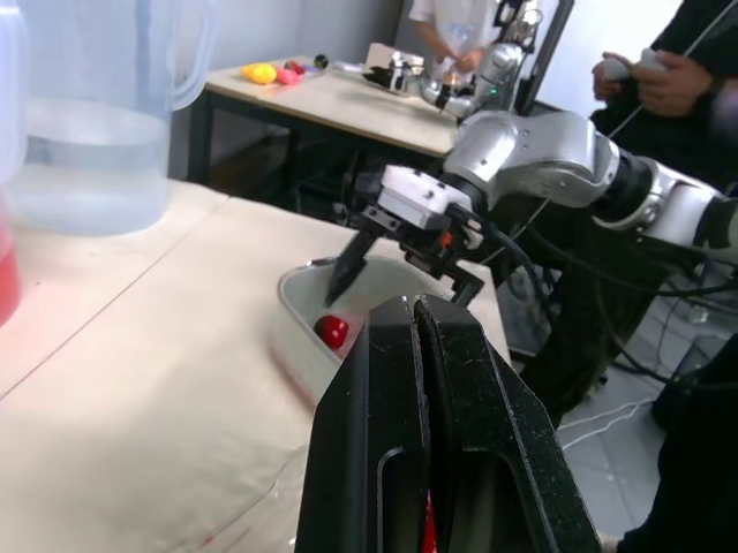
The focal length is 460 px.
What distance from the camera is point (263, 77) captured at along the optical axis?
4.169 feet

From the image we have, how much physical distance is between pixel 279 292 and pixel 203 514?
0.500ft

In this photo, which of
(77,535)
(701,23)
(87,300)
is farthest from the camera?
(701,23)

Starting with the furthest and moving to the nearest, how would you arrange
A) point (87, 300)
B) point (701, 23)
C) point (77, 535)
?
point (701, 23) → point (87, 300) → point (77, 535)

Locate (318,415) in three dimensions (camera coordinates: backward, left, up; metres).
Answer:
(-0.067, 0.008, -0.021)

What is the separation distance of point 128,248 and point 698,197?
53.1 cm

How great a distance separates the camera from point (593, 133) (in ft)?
1.11

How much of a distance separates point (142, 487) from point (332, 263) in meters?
0.21

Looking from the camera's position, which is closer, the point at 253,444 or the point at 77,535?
the point at 77,535

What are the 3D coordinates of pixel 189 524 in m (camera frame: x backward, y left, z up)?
(-0.262, 0.106, -0.145)

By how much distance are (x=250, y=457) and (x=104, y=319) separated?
190 mm

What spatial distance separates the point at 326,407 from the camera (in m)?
0.07

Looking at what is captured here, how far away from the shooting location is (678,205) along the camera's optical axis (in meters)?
0.34

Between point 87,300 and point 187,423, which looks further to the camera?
point 87,300

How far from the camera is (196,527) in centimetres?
26.1

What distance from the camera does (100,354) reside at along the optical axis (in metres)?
0.36

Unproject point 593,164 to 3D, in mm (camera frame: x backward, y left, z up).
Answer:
(-330, -162, 81)

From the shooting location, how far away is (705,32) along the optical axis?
85.3 centimetres

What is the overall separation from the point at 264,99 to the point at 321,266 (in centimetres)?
91.8

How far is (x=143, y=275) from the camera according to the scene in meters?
0.46

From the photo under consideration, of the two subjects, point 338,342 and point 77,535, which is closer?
point 77,535

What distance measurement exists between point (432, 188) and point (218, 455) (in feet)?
0.77

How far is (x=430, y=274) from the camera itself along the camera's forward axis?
360mm
